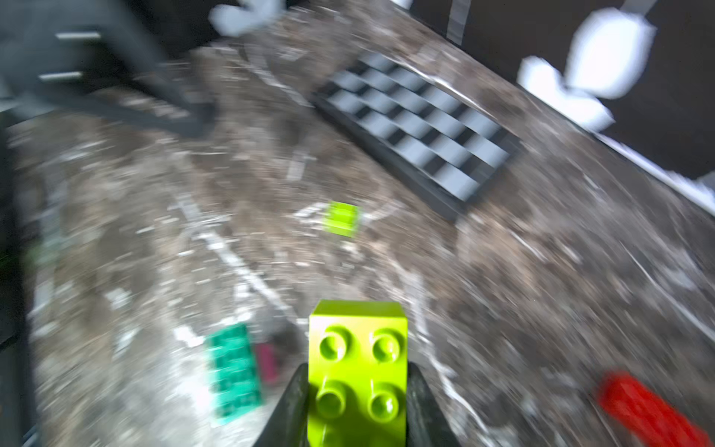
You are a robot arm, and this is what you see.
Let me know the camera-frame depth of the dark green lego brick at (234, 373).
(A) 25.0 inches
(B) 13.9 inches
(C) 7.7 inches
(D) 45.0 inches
(C)
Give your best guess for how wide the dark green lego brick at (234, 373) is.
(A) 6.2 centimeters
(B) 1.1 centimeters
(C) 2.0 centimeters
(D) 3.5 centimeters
(D)
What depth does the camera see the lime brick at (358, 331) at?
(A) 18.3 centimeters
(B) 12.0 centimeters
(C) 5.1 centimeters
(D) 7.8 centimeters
(D)
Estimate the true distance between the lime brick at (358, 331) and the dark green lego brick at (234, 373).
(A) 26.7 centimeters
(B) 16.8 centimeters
(B)
